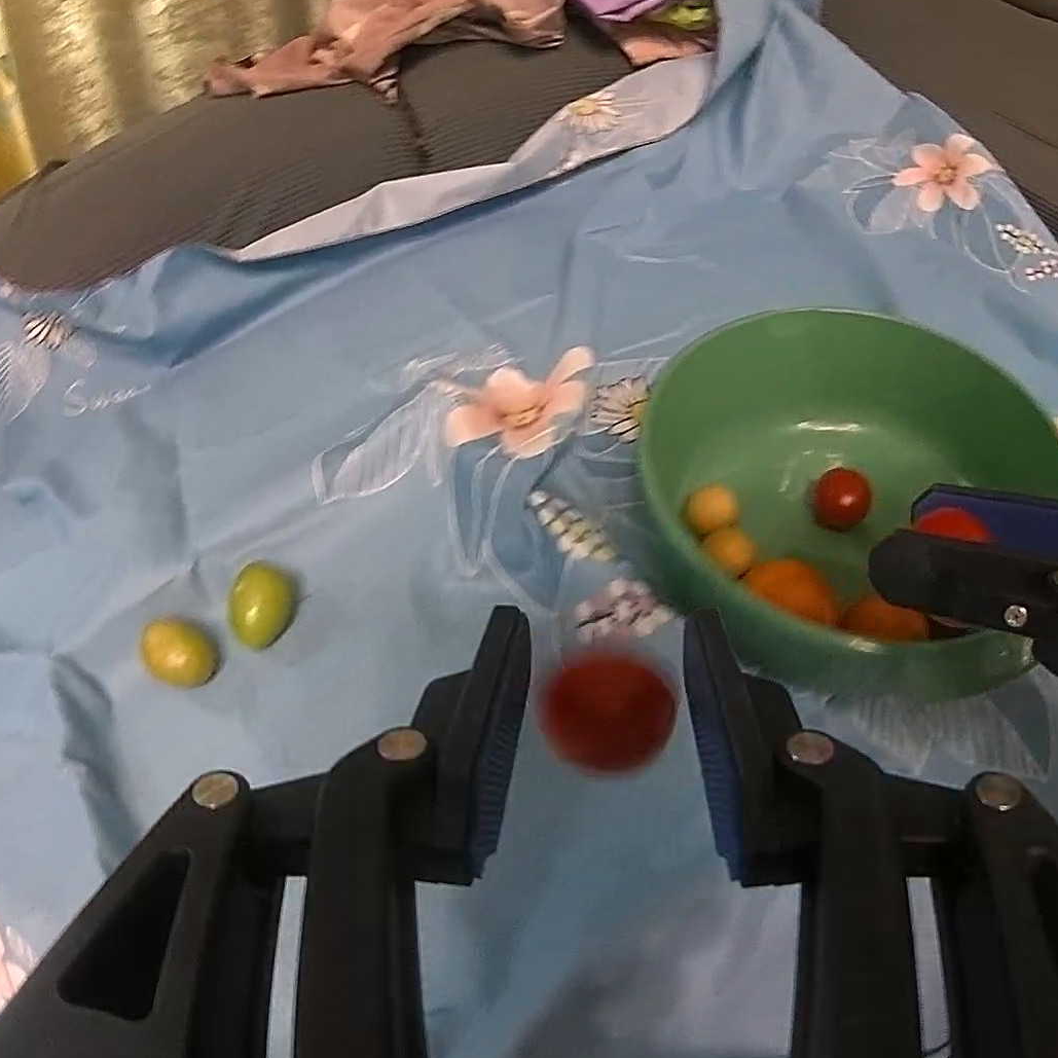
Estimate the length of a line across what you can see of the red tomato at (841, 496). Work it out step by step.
True span ≈ 3.2 cm
Edge pixels: (841, 467), (841, 531)
Span in pixels = 531 - 467 = 64 px
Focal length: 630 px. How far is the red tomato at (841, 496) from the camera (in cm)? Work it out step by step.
Distance = focal length · true span / span in pixels = 630 · 3.2 / 64 = 31.5 cm
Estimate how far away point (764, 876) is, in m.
0.07
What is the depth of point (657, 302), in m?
0.47
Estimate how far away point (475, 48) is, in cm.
55.7
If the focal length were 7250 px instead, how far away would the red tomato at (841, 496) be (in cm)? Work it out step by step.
Distance = focal length · true span / span in pixels = 7250 · 3.2 / 64 = 362.5 cm
